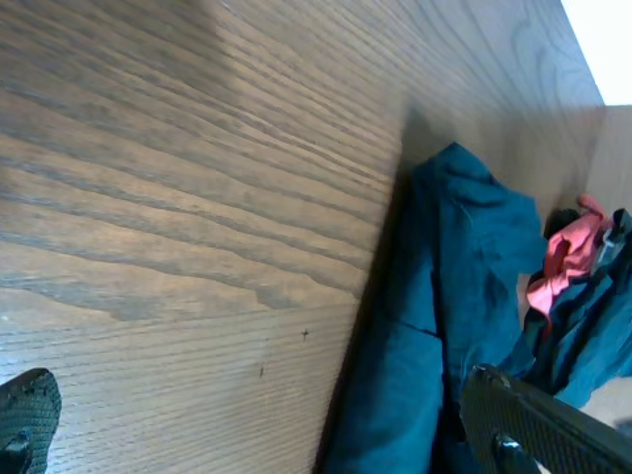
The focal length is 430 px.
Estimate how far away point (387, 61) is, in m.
0.271
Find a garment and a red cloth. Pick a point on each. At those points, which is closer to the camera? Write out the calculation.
Garment: at (470, 242), depth: about 28.1 cm
Red cloth: at (576, 242), depth: about 61.9 cm
Depths: 28.1 < 61.9
Closer to the camera: garment
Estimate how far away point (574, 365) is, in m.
0.614
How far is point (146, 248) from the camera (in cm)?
17.4
